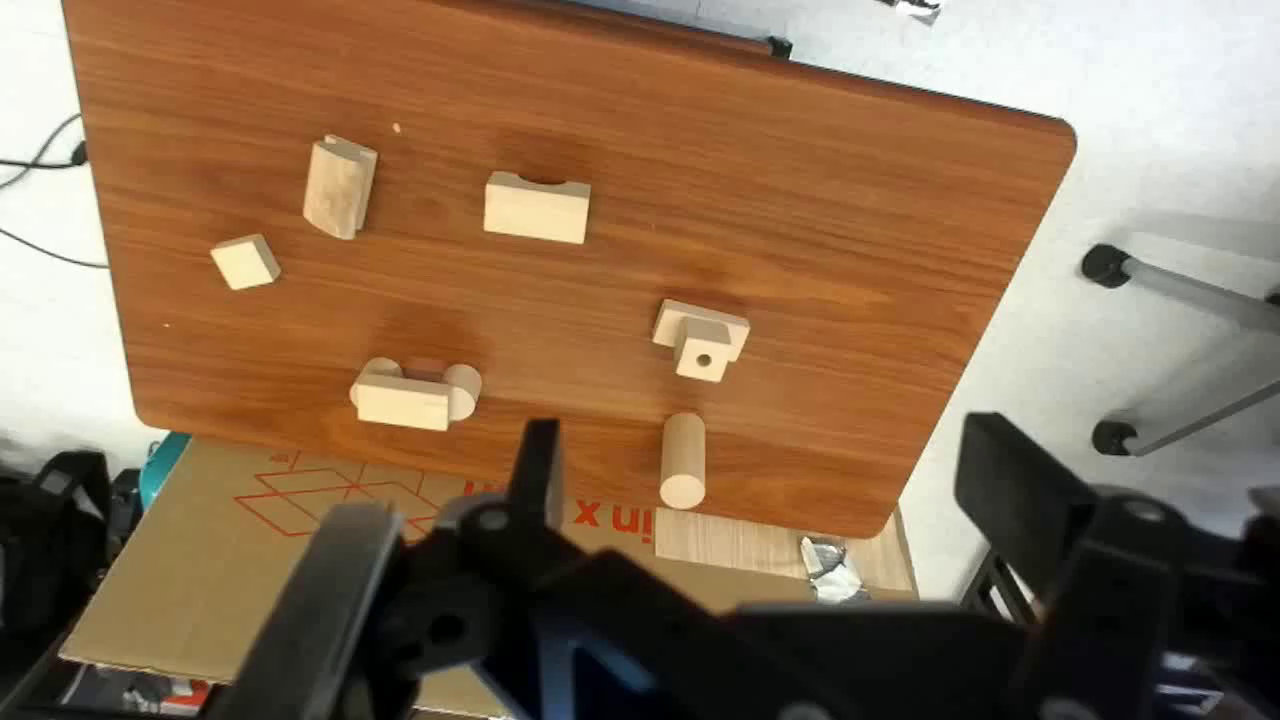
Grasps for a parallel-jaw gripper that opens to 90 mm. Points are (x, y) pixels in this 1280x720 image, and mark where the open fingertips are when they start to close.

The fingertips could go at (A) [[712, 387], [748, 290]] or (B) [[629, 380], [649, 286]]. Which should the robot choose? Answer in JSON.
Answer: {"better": "A", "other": "misses"}

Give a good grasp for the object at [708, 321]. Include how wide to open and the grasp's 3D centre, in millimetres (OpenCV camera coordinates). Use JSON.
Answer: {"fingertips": [[674, 380], [723, 286]], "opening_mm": 79, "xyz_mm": [38, -18, 494]}

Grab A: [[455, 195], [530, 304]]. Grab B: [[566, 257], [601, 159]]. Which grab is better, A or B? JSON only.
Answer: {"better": "B", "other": "slips"}

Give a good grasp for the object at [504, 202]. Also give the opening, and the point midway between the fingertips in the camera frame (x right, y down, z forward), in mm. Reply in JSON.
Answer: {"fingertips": [[537, 242], [543, 161]], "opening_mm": 53, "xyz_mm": [-63, -99, 456]}

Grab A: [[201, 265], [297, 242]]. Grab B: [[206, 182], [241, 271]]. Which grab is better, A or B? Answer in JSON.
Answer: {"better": "A", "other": "finger_hits_object"}

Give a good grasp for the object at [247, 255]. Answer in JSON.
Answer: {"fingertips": [[195, 266], [304, 244]]}

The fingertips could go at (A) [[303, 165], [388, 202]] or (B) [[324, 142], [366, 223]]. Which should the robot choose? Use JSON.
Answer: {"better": "A", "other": "finger_hits_object"}

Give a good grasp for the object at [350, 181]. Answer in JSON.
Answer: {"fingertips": [[303, 167], [388, 198]]}

